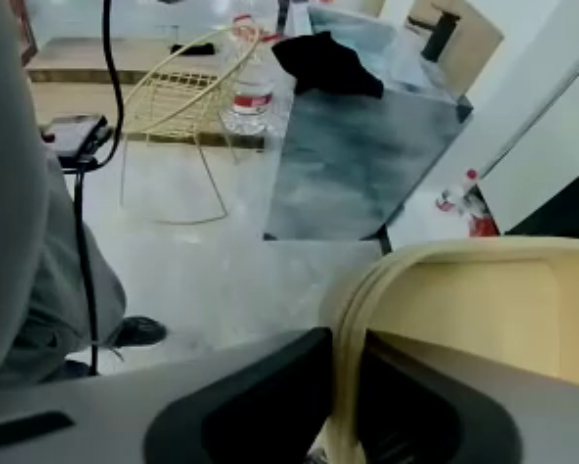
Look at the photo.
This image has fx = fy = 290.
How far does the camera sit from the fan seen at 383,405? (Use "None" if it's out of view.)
None
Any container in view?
Yep
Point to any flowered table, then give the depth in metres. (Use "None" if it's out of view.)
None
